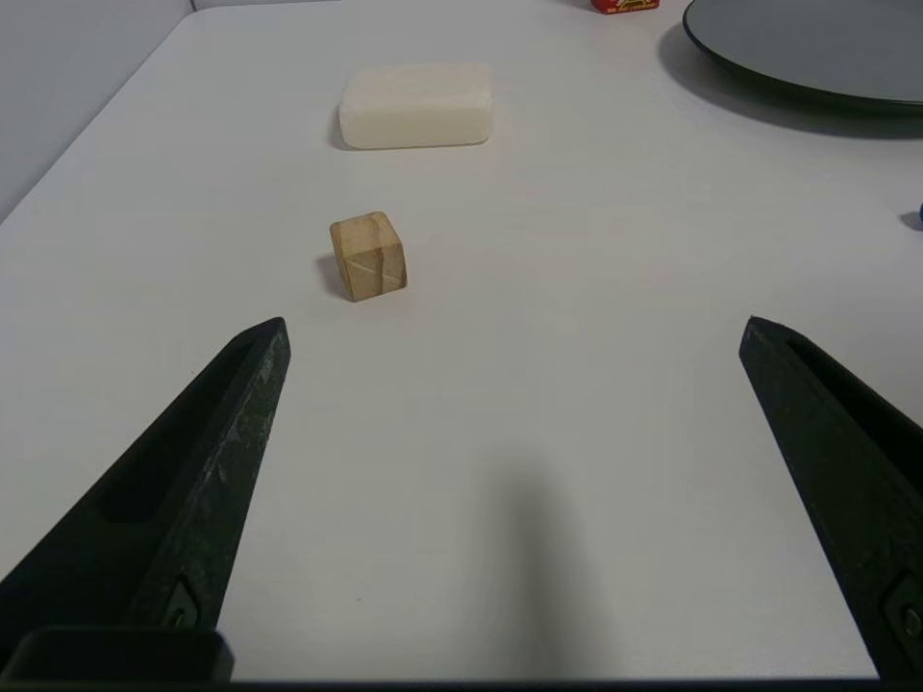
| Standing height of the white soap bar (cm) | 3 |
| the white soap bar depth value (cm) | 34 |
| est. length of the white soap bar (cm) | 8 |
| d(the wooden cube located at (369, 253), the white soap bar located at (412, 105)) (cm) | 13 |
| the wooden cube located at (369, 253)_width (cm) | 3 |
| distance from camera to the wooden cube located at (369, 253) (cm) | 25 |
